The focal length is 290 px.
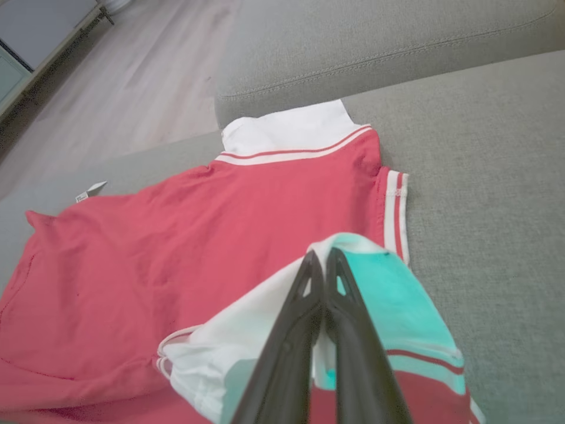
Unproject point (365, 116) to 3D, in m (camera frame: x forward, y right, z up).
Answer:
(0.284, 0.081, 0.093)

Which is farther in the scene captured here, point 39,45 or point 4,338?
point 39,45

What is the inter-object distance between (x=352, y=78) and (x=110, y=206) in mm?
348

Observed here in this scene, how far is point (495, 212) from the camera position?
0.568ft

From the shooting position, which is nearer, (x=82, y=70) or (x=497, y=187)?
(x=497, y=187)

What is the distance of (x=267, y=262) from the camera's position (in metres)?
0.205

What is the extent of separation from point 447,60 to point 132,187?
1.411 feet

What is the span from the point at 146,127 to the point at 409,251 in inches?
53.33

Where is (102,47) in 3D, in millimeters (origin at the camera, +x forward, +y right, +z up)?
(2307, -1290, 1177)

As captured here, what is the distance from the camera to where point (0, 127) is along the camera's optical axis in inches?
81.09

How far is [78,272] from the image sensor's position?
0.301 meters

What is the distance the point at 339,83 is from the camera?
42.9cm

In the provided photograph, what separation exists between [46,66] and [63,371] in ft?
8.220

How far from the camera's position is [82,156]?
1396 millimetres

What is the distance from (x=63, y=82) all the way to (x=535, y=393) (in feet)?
9.128

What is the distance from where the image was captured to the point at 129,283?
25.3cm

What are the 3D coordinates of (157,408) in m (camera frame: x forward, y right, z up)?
(0.188, -0.082, -0.129)

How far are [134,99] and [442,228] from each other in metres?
1.668

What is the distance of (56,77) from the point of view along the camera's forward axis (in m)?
2.336

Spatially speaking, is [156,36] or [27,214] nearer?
[27,214]

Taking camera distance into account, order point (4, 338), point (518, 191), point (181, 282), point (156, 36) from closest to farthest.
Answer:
point (518, 191)
point (181, 282)
point (4, 338)
point (156, 36)

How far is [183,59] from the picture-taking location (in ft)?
5.210

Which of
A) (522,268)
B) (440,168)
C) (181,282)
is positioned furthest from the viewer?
(181,282)
